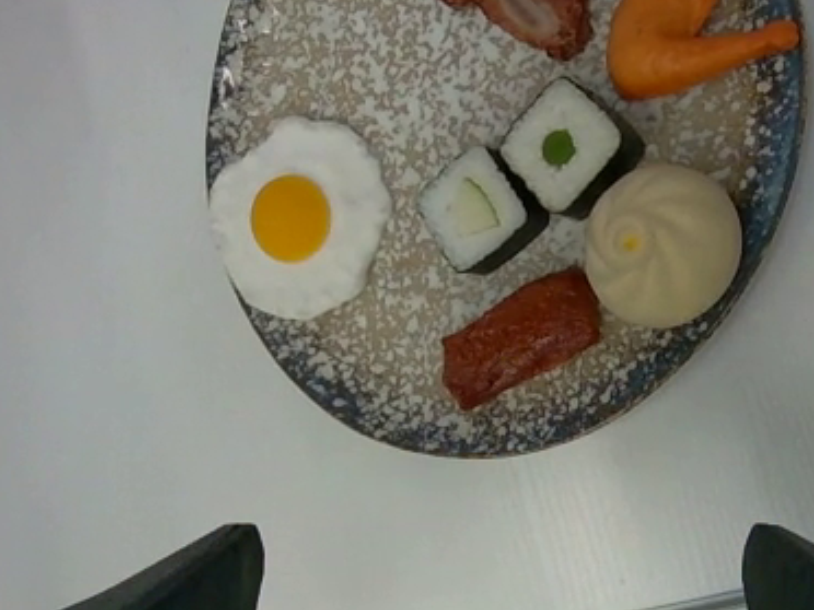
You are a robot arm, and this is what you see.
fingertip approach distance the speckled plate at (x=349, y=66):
296 mm
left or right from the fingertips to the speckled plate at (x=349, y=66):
Left
